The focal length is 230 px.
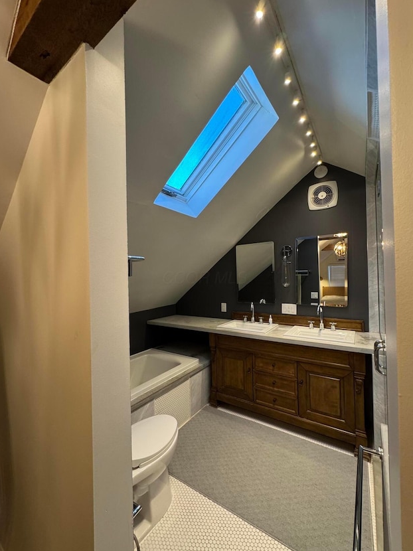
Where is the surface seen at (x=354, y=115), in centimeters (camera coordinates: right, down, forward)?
(84, -91, 133)

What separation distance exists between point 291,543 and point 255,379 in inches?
43.5

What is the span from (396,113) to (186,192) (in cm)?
189

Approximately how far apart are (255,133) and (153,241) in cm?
120

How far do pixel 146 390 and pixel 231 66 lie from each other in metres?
2.28

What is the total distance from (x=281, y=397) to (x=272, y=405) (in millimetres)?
133

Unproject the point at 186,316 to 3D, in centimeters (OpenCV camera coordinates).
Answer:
(-28, 57, 324)

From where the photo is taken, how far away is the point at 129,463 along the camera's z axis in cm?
75

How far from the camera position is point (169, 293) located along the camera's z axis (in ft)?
9.83

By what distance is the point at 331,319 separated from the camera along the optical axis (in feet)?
7.53

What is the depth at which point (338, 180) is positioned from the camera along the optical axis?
226cm

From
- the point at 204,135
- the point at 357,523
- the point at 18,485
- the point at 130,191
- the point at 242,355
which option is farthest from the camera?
the point at 242,355

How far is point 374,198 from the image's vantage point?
2030 millimetres

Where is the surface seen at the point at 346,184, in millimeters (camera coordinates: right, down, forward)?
(1330, -868, 2225)

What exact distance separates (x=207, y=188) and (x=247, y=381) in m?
1.87

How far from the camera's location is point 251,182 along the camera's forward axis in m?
2.17

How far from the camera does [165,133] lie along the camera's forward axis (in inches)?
54.6

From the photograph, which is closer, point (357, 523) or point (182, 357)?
point (357, 523)

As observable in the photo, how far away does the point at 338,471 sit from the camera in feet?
5.41

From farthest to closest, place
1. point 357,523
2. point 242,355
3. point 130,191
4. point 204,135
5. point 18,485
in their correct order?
point 242,355
point 204,135
point 130,191
point 18,485
point 357,523

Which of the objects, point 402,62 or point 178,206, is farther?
point 178,206

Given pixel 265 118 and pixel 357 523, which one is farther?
pixel 265 118

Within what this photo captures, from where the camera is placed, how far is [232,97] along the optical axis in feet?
5.82
